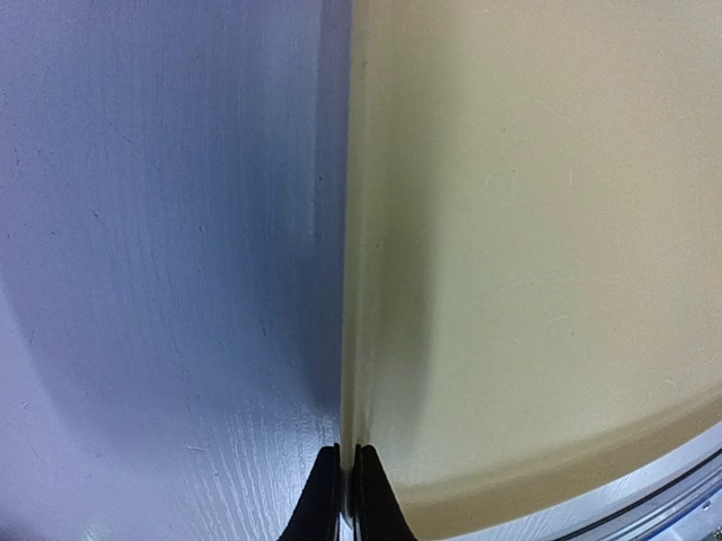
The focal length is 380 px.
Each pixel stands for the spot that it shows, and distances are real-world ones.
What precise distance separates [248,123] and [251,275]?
1.28 inches

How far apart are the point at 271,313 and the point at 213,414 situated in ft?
0.120

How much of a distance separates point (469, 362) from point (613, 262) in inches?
2.15

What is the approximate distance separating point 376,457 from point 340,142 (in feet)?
0.237

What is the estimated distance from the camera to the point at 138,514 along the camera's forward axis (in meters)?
0.111

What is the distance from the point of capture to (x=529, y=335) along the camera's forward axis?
0.101 metres

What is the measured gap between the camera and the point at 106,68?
61 millimetres

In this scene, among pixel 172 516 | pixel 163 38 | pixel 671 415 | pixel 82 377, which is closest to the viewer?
pixel 163 38

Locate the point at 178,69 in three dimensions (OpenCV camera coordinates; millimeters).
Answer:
(-34, -39, 65)

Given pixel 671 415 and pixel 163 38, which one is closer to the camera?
pixel 163 38

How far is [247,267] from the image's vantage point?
0.082 m

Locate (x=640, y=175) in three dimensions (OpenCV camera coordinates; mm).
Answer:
(85, -26, 89)

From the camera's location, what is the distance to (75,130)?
0.065 meters

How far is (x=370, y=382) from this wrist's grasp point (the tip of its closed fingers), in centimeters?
2.2

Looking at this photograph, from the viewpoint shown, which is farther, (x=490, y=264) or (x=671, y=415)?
(x=671, y=415)

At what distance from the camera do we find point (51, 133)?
64 millimetres

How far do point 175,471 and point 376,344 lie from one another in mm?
80

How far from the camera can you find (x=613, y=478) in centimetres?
14.9

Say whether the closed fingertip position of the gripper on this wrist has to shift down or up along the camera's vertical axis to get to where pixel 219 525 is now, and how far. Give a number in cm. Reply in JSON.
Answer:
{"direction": "down", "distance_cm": 4.8}

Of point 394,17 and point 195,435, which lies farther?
point 195,435

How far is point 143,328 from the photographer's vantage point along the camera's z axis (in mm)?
83

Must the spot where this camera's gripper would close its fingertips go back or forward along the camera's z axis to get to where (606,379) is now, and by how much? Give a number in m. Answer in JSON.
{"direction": "forward", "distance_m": 0.022}

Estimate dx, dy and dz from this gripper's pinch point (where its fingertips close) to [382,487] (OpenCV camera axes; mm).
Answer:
(6, -5, -23)

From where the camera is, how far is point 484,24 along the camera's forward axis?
7.0cm

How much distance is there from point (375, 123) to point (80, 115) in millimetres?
64

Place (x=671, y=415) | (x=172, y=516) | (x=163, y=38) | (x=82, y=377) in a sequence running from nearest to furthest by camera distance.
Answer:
(x=163, y=38), (x=82, y=377), (x=172, y=516), (x=671, y=415)

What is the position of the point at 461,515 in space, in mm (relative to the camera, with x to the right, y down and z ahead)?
(45, 104, 130)
